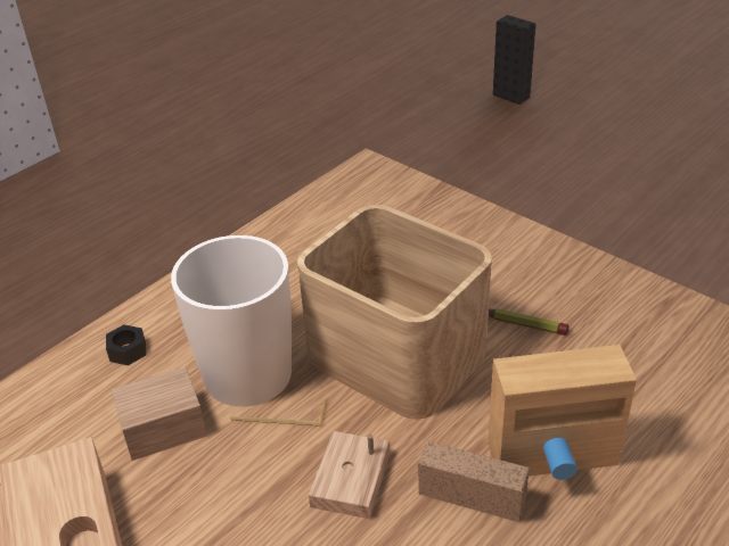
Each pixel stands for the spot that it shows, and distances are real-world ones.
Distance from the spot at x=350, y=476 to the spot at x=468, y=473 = 3.6 in
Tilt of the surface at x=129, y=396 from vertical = 90 deg
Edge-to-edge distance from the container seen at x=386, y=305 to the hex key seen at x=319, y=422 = 0.9 in
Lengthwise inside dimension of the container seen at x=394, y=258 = 4.8 in
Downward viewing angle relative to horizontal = 39 deg
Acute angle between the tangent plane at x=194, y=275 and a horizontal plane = 88 deg
